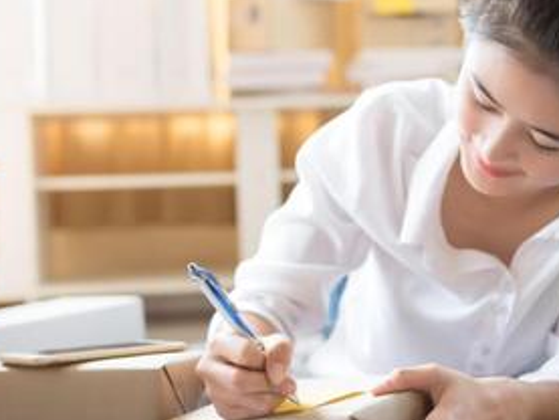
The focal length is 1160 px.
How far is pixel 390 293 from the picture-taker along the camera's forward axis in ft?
4.07

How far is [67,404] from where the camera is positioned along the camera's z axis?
1.06m

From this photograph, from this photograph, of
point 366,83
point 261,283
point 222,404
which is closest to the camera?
point 222,404

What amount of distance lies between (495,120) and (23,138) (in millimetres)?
1946

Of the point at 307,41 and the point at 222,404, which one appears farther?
the point at 307,41

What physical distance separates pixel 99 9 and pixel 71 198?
58 centimetres

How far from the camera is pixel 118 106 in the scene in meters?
2.75

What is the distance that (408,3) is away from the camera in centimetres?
265

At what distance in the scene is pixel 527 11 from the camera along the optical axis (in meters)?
0.95

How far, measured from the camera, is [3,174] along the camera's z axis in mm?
2788

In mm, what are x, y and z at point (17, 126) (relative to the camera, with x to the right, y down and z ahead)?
(-603, -195, 2759)

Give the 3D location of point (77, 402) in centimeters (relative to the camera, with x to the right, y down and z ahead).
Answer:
(-18, 17, 106)

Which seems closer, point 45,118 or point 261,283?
point 261,283

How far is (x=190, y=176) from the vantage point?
9.31 ft

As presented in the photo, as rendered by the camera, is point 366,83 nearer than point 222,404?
No

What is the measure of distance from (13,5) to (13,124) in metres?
0.28

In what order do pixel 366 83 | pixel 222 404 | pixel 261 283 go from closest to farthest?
pixel 222 404 → pixel 261 283 → pixel 366 83

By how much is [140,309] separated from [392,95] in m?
0.69

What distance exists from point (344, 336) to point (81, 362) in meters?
0.45

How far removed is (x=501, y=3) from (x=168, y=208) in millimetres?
2196

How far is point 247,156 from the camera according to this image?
2745mm

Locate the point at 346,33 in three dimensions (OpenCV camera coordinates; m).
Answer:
(0.18, -0.47, 3.06)

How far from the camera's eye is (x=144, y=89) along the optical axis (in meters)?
2.76
